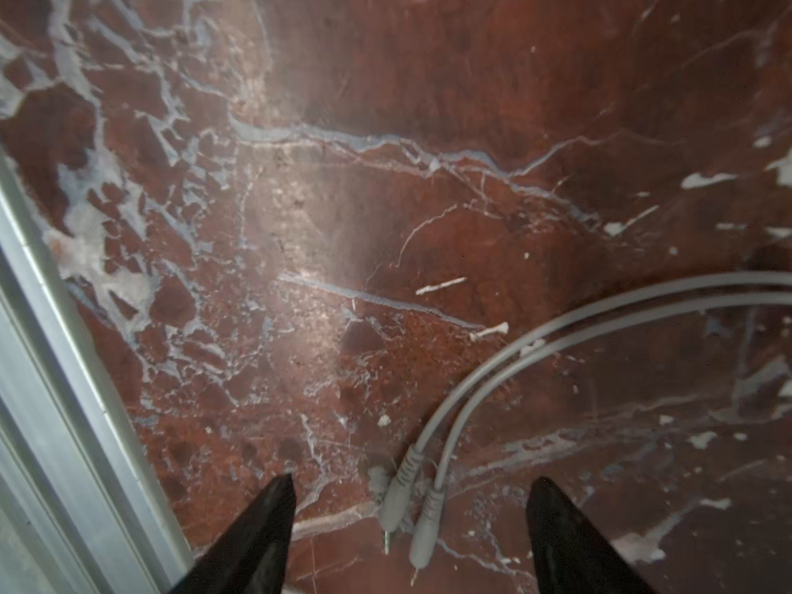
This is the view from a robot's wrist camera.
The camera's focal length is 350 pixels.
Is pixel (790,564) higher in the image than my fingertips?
No.
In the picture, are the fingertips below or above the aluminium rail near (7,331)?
Below.
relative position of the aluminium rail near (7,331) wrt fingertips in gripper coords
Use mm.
Left by 137 millimetres / up by 23 millimetres / forward by 42 millimetres.
